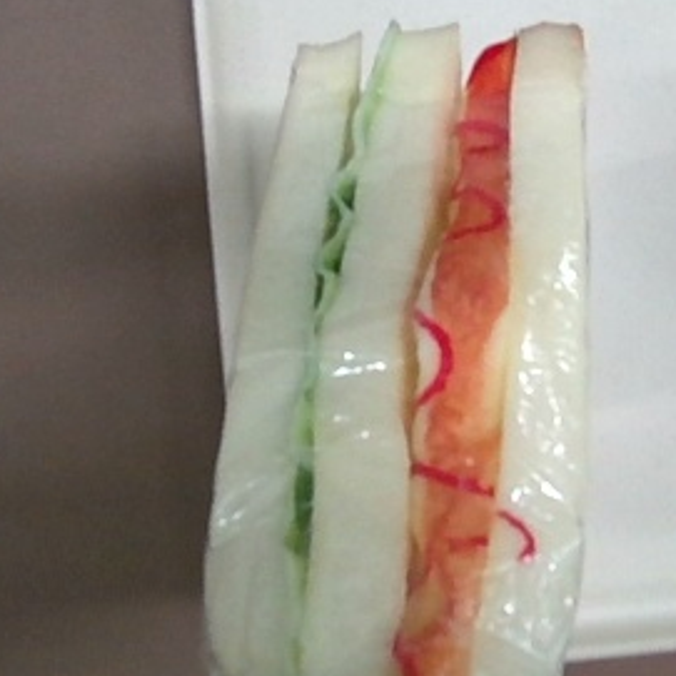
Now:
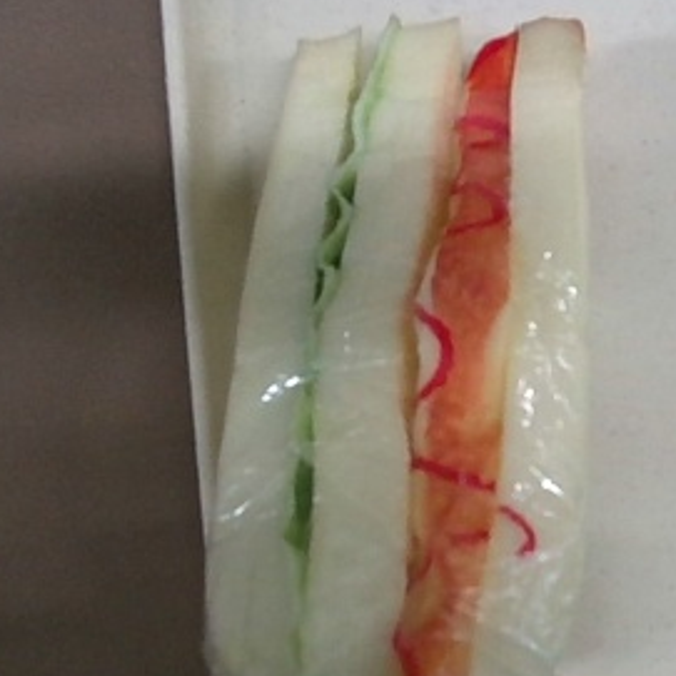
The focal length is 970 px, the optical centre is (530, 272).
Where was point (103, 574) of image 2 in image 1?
[147, 386]
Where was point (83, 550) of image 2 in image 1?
[133, 368]
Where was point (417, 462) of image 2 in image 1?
moved
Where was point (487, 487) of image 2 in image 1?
moved
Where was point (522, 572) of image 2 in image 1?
moved
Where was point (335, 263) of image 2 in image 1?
moved
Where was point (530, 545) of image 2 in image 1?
moved
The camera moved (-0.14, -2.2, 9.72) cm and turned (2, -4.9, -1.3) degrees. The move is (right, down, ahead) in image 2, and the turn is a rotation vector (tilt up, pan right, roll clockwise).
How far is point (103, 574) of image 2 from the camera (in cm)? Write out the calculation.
Match in image 1: (147, 386)
Lens distortion: small
With the camera's turn undone = (147, 386) rotated by (-2, 4.9, 1.3) degrees = (236, 409)
Parallax in y = 409 − 574 = -165 px
Pixels from centre = 409 − 272 = 137 px
Depth = (focal length × move down − pixels from centre × move ahead) ÷ parallax = (970 × (-2.2) − 137 × 9.72) ÷ (-165) = (-2134 − 1331.64) ÷ (-165) = -3465.64 ÷ (-165) = 21.0 cm
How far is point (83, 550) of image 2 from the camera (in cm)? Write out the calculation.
Match in image 1: (133, 368)
Lens distortion: small
With the camera's turn undone = (133, 368) rotated by (-2, 4.9, 1.3) degrees = (223, 391)
Parallax in y = 391 − 550 = -159 px
Pixels from centre = 391 − 272 = 119 px
Depth = (focal length × move down − pixels from centre × move ahead) ÷ parallax = (970 × (-2.2) − 119 × 9.72) ÷ (-159) = (-2134 − 1156.68) ÷ (-159) = -3290.68 ÷ (-159) = 20.7 cm
